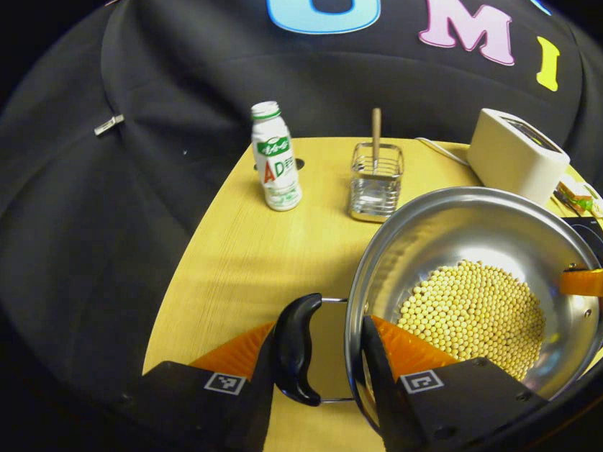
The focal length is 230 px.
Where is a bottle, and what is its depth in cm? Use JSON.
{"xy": [275, 157], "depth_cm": 32.4}
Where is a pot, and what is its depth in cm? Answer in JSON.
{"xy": [474, 268], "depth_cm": 20.2}
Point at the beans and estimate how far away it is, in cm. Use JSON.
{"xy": [474, 316], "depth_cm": 16.3}
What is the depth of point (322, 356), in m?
0.213
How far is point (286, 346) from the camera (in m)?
0.103
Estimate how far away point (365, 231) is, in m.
0.352
